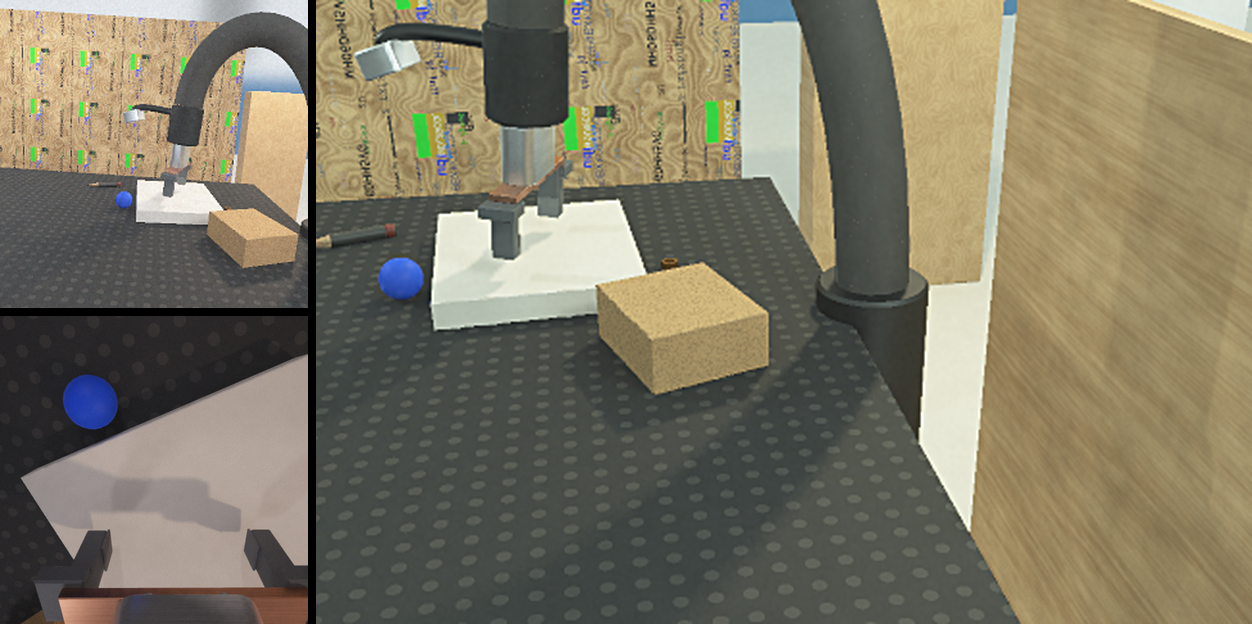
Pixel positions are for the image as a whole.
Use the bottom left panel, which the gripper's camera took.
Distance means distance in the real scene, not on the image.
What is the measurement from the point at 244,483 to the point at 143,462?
7.0 centimetres

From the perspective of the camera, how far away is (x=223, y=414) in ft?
0.460

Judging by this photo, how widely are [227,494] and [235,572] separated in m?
0.069

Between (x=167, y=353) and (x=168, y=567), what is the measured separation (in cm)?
15.9

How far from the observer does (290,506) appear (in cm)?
15.7

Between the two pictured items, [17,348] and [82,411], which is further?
[17,348]

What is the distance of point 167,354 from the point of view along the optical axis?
0.152 metres

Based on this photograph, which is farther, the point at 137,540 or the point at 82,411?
the point at 137,540

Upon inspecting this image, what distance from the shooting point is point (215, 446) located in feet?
0.482

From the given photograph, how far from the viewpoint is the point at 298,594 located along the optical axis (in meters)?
0.100

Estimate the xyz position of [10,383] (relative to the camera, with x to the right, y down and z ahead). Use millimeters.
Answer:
(-102, -62, 165)

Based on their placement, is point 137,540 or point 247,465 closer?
point 247,465

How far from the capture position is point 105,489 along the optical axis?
0.162 metres

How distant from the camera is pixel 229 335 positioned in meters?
0.146

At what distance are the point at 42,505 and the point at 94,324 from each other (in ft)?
0.429

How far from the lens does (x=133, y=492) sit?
0.161 meters

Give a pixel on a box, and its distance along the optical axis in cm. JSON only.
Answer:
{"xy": [208, 486], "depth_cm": 15.6}

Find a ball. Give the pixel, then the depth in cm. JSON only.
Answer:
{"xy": [90, 401], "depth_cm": 13.3}

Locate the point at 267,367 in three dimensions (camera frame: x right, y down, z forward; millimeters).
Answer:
(77, -69, 151)
